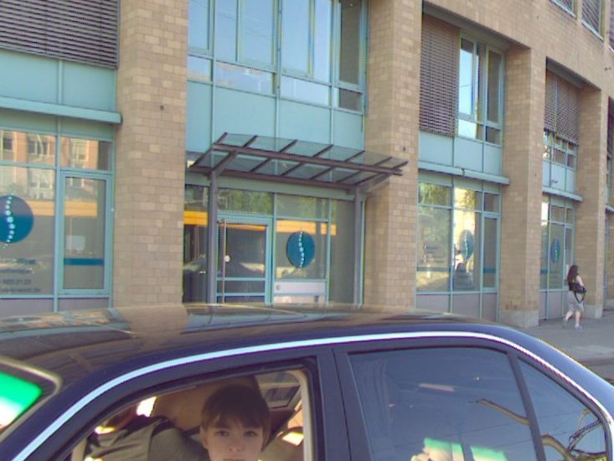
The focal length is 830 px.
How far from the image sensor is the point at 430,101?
18519 millimetres

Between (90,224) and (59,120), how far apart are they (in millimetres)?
1612

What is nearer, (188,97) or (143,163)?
(143,163)

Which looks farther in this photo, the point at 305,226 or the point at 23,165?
the point at 305,226

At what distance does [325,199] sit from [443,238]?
12.5 ft

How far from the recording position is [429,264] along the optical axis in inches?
730

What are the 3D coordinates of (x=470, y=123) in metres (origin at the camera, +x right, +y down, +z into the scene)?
(4.38, -2.73, 22.10)

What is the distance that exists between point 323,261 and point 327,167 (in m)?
1.97

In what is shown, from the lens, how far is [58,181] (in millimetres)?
13193

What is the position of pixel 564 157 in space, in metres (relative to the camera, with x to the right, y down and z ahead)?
(7.78, -2.10, 24.68)

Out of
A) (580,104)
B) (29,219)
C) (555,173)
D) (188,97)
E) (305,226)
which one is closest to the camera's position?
(29,219)

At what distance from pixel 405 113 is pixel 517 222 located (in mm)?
5471

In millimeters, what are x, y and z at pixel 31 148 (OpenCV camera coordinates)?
(-5050, -1435, 15810)

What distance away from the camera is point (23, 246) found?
1288cm

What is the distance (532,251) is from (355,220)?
21.4ft

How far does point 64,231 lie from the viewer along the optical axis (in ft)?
43.2

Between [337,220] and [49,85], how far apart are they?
6.34 m

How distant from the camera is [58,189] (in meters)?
13.2

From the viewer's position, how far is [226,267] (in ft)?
55.4

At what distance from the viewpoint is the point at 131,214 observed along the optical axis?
13.1m

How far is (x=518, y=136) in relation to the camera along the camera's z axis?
2074cm

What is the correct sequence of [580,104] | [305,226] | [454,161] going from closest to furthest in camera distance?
[305,226], [454,161], [580,104]
